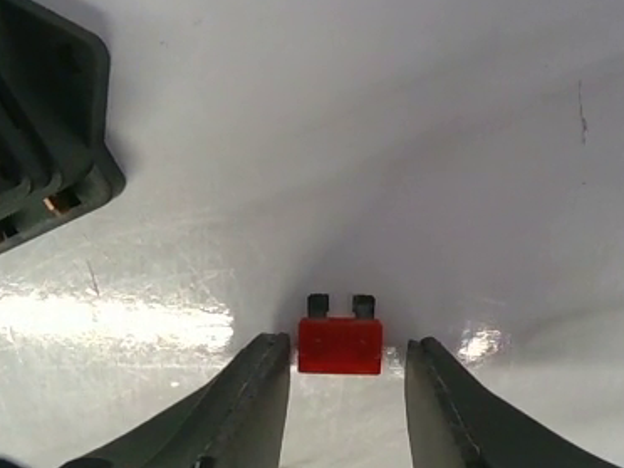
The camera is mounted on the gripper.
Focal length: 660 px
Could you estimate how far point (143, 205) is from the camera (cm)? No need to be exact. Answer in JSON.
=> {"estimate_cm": 14}
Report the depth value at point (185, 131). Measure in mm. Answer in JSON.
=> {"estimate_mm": 135}
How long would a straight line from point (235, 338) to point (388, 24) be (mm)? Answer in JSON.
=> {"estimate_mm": 75}
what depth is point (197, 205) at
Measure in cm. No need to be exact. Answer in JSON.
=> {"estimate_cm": 14}
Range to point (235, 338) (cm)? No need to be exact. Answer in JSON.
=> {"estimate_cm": 15}
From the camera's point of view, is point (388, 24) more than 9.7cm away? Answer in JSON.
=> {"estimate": true}
